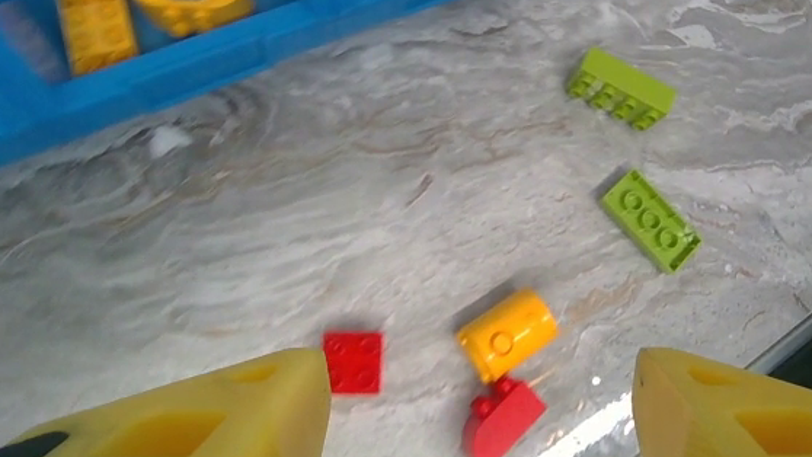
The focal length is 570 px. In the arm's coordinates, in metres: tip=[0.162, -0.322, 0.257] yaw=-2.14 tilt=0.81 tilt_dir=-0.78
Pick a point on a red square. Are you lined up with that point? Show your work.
Red square: at (352, 361)
Where the gripper would land if it went straight down: (387, 373)
Gap right in the picture ≈ -0.019 m
Gap up in the picture ≈ 0.006 m
Picture right, in the arm's axes = (cos(yaw), sin(yaw)) = (cos(-2.14), sin(-2.14)) = (-0.539, -0.842)
Picture up, in the arm's axes = (-sin(yaw), cos(yaw)) = (0.842, -0.539)
Move = gap right × picture right + gap up × picture up = -0.019 × (-0.539, -0.842) + 0.006 × (0.842, -0.539) = (0.015, 0.013) m
New position = tip + move = (0.162, -0.322) + (0.015, 0.013) = (0.177, -0.309) m
Length of the move = √(0.015² + 0.013²) = 0.01985 m
Lined up (within 0.02 m)? 0.01985 < 0.02, so yes
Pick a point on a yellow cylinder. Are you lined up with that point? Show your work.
Yellow cylinder: at (507, 334)
Where the gripper would land if it went straight down: (387, 373)
Gap right in the picture ≈ 0.061 m
Gap up in the picture ≈ 0.020 m
Picture right, in the arm's axes = (cos(yaw), sin(yaw)) = (cos(-2.14), sin(-2.14)) = (-0.539, -0.842)
Picture up, in the arm's axes = (-sin(yaw), cos(yaw)) = (0.842, -0.539)
Move = gap right × picture right + gap up × picture up = 0.061 × (-0.539, -0.842) + 0.020 × (0.842, -0.539) = (-0.016, -0.062) m
New position = tip + move = (0.162, -0.322) + (-0.016, -0.062) = (0.146, -0.384) m
Length of the move = √((-0.016)² + (-0.062)²) = 0.064 m
Lined up (within 0.02 m)? 0.064 ≥ 0.02, so no
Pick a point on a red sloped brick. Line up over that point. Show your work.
Red sloped brick: at (501, 422)
Where the gripper would land if it went straight down: (387, 373)
Gap right in the picture ≈ 0.056 m
Gap up in the picture ≈ -0.023 m
Picture right, in the arm's axes = (cos(yaw), sin(yaw)) = (cos(-2.14), sin(-2.14)) = (-0.539, -0.842)
Picture up, in the arm's axes = (-sin(yaw), cos(yaw)) = (0.842, -0.539)
Move = gap right × picture right + gap up × picture up = 0.056 × (-0.539, -0.842) + (-0.023) × (0.842, -0.539) = (-0.050, -0.035) m
New position = tip + move = (0.162, -0.322) + (-0.050, -0.035) = (0.112, -0.357) m
Length of the move = √((-0.050)² + (-0.035)²) = 0.061 m
Lined up to begin with (within 0.02 m)? 0.061 ≥ 0.02, so no
